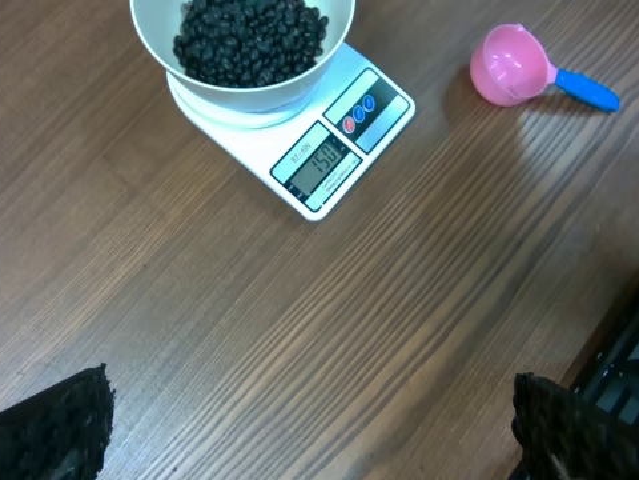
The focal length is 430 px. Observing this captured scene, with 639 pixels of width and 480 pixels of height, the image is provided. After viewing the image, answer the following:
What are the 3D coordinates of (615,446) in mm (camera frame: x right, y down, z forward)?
(46, 32, 66)

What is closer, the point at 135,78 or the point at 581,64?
the point at 135,78

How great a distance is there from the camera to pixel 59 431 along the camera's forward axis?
7.7 cm

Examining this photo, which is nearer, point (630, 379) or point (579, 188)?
point (630, 379)

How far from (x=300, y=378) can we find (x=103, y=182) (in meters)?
0.25

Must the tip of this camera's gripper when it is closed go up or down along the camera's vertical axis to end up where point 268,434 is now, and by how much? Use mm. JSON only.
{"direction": "down", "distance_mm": 126}

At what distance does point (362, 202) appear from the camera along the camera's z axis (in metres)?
0.40

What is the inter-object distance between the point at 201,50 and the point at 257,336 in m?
0.25

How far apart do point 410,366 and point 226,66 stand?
29.6 centimetres

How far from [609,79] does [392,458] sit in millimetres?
429

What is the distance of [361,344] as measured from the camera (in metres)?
0.37

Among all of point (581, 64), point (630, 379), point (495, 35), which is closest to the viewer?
point (630, 379)

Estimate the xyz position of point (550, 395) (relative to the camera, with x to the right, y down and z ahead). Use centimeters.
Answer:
(4.6, 3.1, 8.5)

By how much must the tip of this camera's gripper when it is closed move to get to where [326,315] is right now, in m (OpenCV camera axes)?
(0.007, 0.032, 0.282)

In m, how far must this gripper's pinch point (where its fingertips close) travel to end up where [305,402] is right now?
0.28

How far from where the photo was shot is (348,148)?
0.39 m

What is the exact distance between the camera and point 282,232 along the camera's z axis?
390 mm

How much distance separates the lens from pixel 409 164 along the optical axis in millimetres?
409

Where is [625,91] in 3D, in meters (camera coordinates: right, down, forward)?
(0.314, -0.153, 0.437)

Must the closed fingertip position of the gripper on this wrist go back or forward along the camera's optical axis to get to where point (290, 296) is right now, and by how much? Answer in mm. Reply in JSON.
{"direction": "forward", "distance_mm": 283}

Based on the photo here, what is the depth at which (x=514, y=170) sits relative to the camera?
16.29 inches

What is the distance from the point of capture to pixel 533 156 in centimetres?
41.7

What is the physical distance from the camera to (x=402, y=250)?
392 mm

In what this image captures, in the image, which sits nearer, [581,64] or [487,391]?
[487,391]

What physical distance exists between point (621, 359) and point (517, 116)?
0.787 ft

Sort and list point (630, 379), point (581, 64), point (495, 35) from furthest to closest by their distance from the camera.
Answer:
point (581, 64), point (495, 35), point (630, 379)

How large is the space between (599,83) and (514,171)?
140 mm
